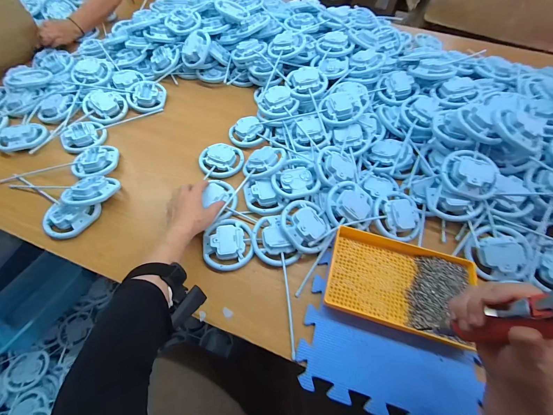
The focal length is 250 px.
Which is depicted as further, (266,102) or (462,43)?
(462,43)

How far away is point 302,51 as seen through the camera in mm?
718

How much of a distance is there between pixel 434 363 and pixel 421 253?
0.180m

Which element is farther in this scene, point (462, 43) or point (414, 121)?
point (462, 43)

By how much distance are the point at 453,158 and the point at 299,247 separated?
364mm

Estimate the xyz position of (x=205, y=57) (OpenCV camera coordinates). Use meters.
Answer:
(-0.204, -0.433, 0.729)

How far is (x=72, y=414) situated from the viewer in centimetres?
22.5

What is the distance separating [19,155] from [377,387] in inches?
36.32

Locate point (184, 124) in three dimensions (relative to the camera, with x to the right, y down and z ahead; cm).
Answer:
(-26.5, -24.0, 73.0)

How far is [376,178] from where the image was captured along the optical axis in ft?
1.898

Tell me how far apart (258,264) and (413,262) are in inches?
11.58

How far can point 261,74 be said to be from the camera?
72.9 cm

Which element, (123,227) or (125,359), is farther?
(123,227)

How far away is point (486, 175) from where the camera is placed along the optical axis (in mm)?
484

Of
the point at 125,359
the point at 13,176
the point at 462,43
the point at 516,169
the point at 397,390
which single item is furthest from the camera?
the point at 462,43

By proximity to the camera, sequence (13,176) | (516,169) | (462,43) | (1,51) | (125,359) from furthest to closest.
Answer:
(462,43) > (1,51) > (13,176) > (516,169) > (125,359)

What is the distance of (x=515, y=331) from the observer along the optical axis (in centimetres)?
21.9

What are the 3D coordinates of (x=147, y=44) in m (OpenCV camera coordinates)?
(-0.391, -0.496, 0.769)

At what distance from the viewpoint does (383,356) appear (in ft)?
1.368

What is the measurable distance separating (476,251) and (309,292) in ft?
1.097

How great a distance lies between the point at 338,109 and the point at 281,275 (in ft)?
1.298

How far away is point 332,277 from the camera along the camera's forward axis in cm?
46.0

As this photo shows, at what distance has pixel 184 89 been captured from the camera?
780 millimetres
